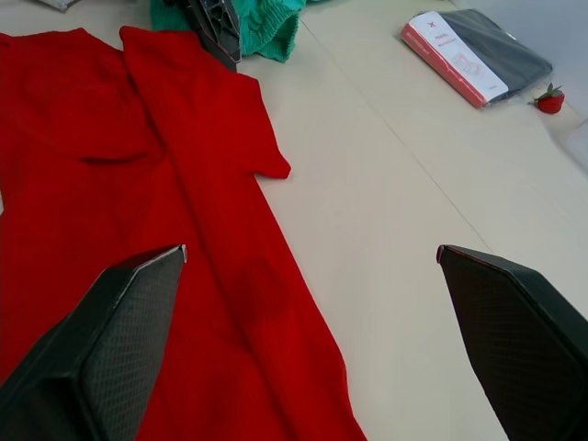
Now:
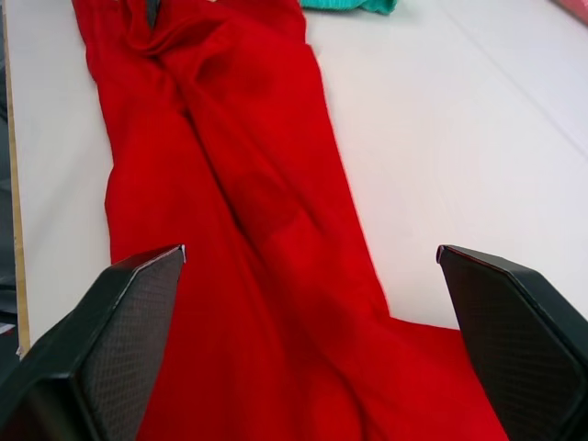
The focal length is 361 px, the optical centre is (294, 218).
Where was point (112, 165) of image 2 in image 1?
[2, 210]
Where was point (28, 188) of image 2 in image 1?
out of view
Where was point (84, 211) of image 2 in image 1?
out of view
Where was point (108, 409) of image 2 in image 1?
on the gripper
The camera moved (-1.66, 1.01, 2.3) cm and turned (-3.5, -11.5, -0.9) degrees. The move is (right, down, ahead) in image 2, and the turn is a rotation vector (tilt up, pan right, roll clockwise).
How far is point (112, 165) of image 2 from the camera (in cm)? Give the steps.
Match in image 1: (2, 210)
Lens distortion: too large to triangulate
Estimated depth ≈ 19.7 cm
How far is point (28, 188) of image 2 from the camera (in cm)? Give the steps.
Match in image 1: out of view, so can't triangulate
Estimated depth ≈ 18.1 cm
